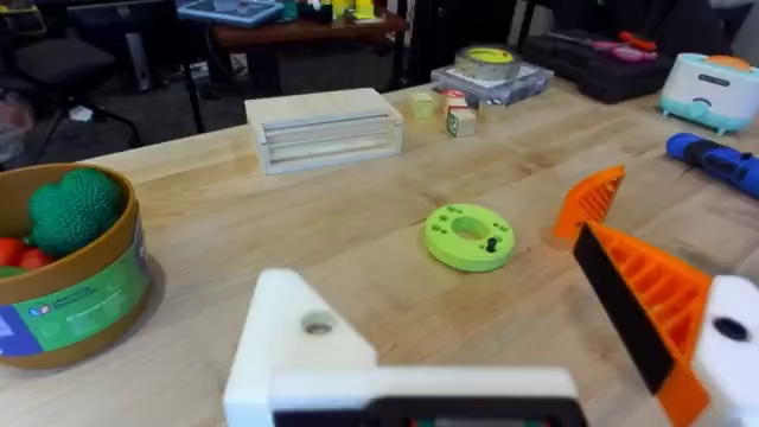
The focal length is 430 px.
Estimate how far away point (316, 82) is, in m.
3.048
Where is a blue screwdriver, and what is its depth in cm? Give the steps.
Position in the image: (731, 165)
Endpoints: (710, 174), (724, 146)
Size in the image = √((724 - 710)² + (174 - 146)²) = 31 px
Physical size ≈ 3.9 cm
Depth = focal length × physical size / size in the image = 430 × 3.9 / 31 = 54.1 cm
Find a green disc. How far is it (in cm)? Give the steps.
Position in the image: (467, 231)
Endpoints: (425, 237), (514, 237)
Size in the image = 514 - 425 = 89 px
Physical size ≈ 8.8 cm
Depth = focal length × physical size / size in the image = 430 × 8.8 / 89 = 42.5 cm
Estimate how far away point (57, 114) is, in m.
2.445
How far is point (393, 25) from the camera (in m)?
1.528
